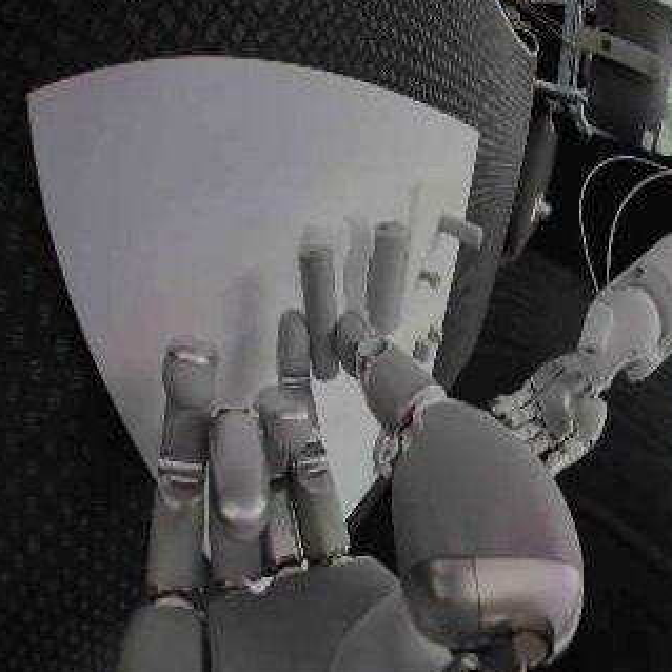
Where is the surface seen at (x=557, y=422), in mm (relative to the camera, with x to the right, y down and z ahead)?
(284, 78, 288)

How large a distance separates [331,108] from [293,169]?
3.7cm

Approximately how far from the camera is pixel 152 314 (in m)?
0.10

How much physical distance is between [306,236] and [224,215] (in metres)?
0.05

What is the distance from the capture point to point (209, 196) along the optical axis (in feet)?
0.36

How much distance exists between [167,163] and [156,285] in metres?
0.04

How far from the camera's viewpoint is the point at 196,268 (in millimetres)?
115

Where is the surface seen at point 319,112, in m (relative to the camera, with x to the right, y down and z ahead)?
(-0.010, -0.094, 0.136)

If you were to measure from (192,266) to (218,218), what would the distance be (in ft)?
0.06

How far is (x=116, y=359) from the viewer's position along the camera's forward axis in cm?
9.5

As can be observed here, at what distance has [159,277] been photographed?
0.336 feet

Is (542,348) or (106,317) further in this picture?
(542,348)

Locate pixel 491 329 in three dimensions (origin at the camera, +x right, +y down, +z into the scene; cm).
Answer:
(85.0, -5.1, 142.1)

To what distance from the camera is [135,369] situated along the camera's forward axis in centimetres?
10.3

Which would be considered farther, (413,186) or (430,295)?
(430,295)

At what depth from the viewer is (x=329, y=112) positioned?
14.0 cm

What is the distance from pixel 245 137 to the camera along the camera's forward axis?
0.11 meters

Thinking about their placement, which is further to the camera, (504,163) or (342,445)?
(504,163)

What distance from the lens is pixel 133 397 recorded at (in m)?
0.10

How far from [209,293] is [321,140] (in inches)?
3.39

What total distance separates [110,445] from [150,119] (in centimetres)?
10.8

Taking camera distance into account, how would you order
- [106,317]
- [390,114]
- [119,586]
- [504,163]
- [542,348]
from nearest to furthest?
1. [106,317]
2. [119,586]
3. [390,114]
4. [504,163]
5. [542,348]

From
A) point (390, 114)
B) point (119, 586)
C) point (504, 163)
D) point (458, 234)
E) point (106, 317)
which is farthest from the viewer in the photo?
point (504, 163)
